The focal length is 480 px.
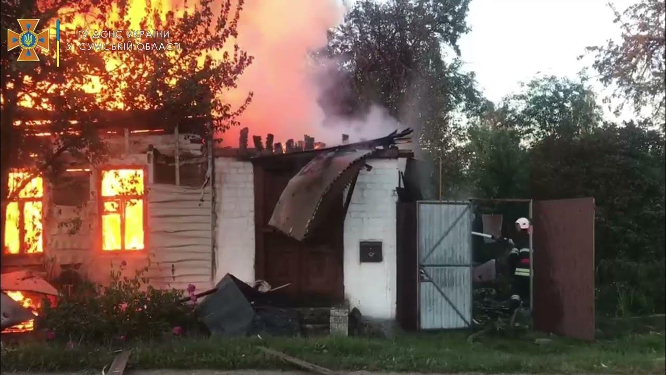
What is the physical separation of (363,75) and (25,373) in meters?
7.88

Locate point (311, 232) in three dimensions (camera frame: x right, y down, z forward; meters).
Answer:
(-0.30, 0.65, 6.83)

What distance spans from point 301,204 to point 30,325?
138 inches

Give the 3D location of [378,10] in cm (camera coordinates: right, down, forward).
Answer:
(91, -356, 958)

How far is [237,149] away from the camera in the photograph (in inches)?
289

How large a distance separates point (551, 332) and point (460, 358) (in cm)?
263

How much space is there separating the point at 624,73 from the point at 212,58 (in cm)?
817

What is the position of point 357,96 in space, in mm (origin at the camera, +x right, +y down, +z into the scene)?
(526, -1934, 10141)

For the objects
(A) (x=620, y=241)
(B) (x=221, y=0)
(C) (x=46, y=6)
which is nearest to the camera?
(C) (x=46, y=6)

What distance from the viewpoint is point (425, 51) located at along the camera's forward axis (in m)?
10.2

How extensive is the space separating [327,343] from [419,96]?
6.16 m

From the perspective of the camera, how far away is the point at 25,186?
5367 mm

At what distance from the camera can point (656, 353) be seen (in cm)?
615

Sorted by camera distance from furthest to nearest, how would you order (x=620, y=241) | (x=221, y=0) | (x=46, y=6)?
(x=620, y=241) > (x=221, y=0) > (x=46, y=6)

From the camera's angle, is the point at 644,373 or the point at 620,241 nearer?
the point at 644,373

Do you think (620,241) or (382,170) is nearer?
(382,170)

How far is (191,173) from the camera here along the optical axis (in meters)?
7.38

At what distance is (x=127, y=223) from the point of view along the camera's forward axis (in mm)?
7336

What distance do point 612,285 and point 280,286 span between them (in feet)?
19.8

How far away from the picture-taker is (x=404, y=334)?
7207 mm

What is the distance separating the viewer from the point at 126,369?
5266 mm

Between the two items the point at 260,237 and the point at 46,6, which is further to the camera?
the point at 260,237

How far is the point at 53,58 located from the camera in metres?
5.10
